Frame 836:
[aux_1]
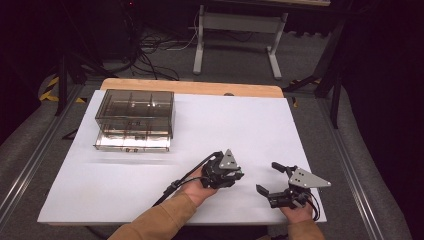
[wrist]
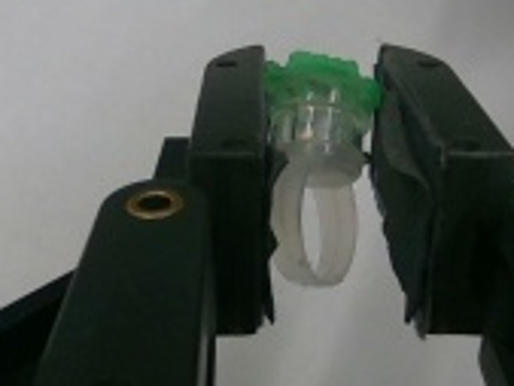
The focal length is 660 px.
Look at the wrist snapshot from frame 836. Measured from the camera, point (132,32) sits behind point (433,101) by 9.8 cm.
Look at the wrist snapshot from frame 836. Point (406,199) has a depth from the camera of 8.6 cm.
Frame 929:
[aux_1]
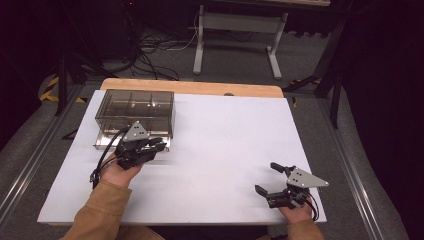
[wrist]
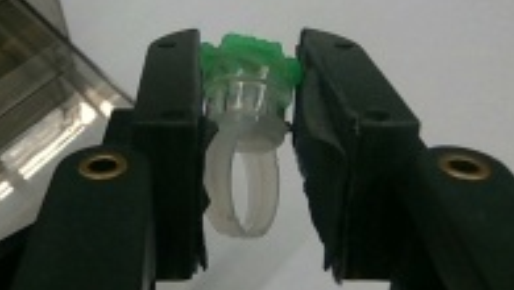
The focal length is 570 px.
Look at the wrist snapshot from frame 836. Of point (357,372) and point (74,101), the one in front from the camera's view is point (357,372).
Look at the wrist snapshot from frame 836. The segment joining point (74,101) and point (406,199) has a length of 11.3 cm.
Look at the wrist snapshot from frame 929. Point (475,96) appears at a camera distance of 25.1 cm.
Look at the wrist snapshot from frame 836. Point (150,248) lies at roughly 6.9 cm from the camera.
